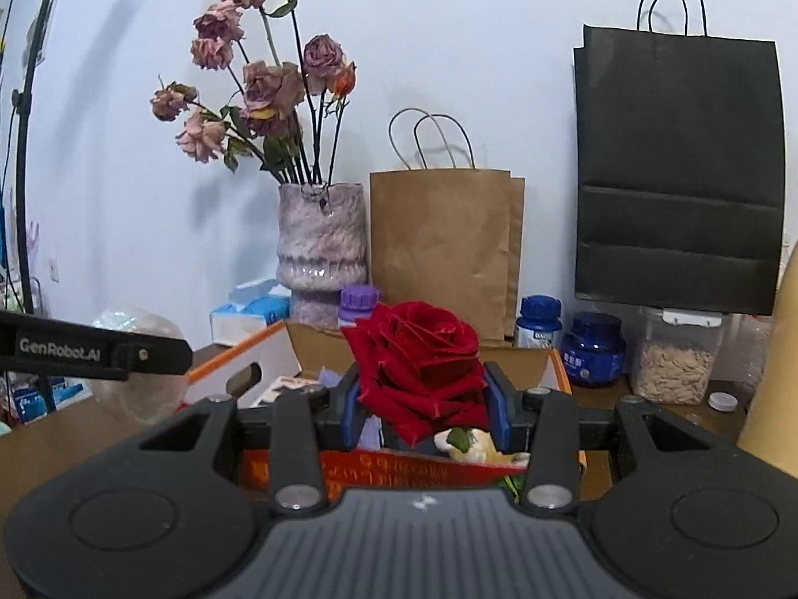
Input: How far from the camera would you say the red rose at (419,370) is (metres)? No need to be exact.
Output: about 0.12 metres
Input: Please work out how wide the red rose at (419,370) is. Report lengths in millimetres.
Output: about 34 millimetres
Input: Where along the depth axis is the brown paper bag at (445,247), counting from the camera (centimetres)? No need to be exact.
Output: about 54 centimetres
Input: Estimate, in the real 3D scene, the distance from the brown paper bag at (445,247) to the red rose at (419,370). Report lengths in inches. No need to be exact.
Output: about 17 inches
